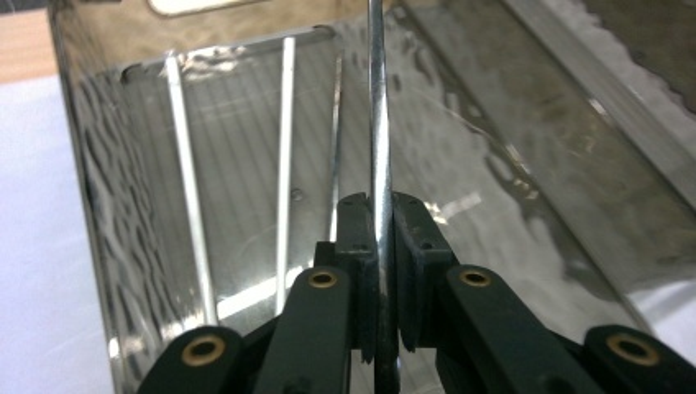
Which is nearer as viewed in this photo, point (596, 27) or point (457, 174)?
point (457, 174)

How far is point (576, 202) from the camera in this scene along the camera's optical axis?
187 mm

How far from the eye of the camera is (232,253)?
7.26 inches

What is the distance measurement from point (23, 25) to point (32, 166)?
0.146 metres

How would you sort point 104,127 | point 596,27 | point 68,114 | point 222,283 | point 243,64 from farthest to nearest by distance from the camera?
point 596,27 → point 243,64 → point 222,283 → point 104,127 → point 68,114

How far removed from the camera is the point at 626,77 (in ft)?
0.919

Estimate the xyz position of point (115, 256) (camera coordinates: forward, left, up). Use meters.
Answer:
(0.117, 0.077, -0.020)

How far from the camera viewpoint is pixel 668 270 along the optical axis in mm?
156

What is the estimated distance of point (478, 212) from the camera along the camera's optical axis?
0.217 meters

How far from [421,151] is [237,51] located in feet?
0.475

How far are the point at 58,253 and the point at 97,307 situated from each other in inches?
1.43

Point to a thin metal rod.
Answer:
(375, 123)

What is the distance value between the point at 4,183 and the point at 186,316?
4.99 inches

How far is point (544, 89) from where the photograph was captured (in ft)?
0.599

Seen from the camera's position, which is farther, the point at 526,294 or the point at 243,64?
the point at 243,64

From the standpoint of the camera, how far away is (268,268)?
183 mm

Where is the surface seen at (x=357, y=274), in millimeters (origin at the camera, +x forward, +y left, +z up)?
(76, -2, -16)

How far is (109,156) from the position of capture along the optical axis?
148mm
